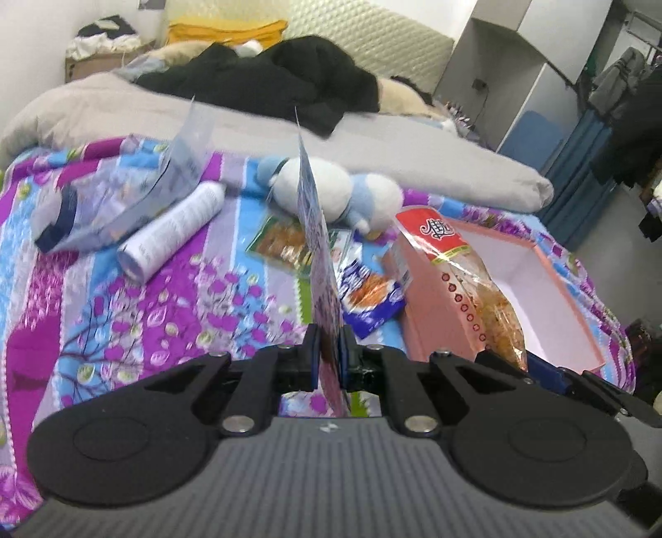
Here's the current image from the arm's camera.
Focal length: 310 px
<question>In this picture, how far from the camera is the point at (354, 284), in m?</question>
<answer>Approximately 0.446 metres.</answer>
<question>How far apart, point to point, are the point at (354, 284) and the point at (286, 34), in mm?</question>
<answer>Best guess: 1674 millimetres.</answer>
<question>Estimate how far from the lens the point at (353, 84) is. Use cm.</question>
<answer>Estimated at 83.0 centimetres.</answer>
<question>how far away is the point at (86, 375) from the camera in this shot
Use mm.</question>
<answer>About 237 millimetres.</answer>
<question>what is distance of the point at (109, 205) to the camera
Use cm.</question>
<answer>37.0 centimetres from the camera.</answer>
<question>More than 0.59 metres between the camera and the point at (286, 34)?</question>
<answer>yes</answer>
